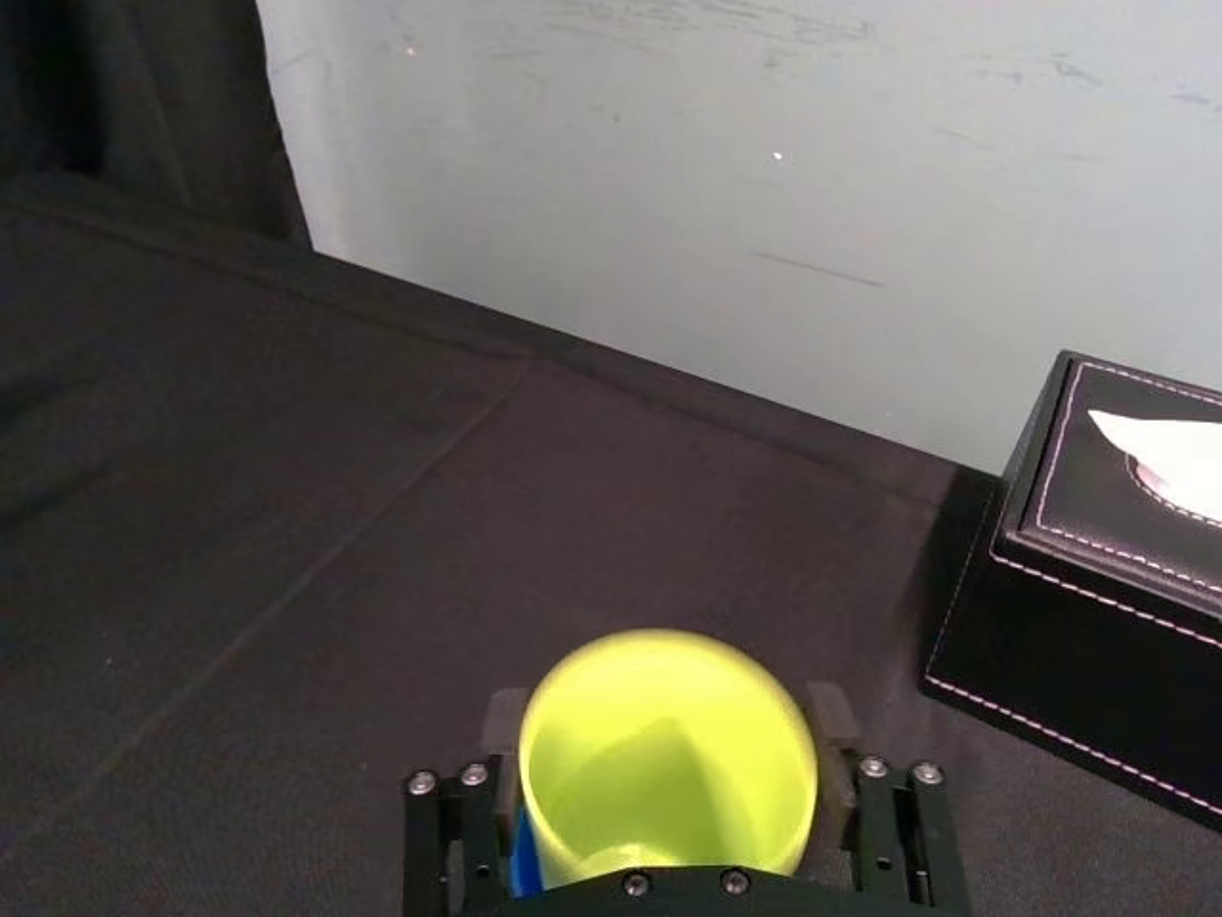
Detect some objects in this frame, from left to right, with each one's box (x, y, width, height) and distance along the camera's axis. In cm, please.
- black leather tissue box: [924, 353, 298, 476], 24.1 cm
- white tissue: [1088, 411, 134, 112], 25.7 cm

